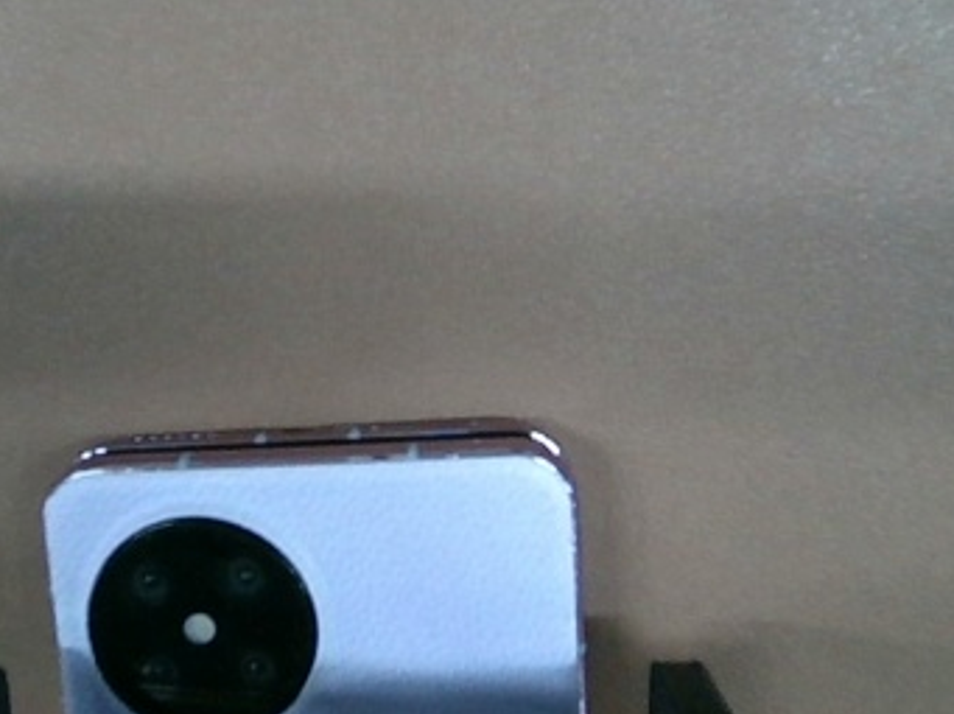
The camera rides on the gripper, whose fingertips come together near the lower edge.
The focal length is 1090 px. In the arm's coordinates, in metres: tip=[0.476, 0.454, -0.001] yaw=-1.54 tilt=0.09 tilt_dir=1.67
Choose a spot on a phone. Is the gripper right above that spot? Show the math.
Phone: at (320, 662)
Where the gripper would land: (332, 687)
Gap right in the picture ≈ 0.001 m
Gap up in the picture ≈ 0.012 m
Picture right, in the arm's axes = (cos(yaw), sin(yaw)) = (cos(-1.54), sin(-1.54)) = (0.031, -1.000)
Picture up, in the arm's axes = (-sin(yaw), cos(yaw)) = (1.000, 0.031)
Move = gap right · picture right + gap up · picture up = 0.001 · (0.031, -1.000) + 0.012 · (1.000, 0.031) = (0.012, -0.001) m
Goal = tip + move = (0.476, 0.454) + (0.012, -0.001) = (0.488, 0.453) m
Length of the move = √(0.012² + (-0.001)²) = 0.012 m
Lined up (within 0.02 m)? 0.012 < 0.02, so yes
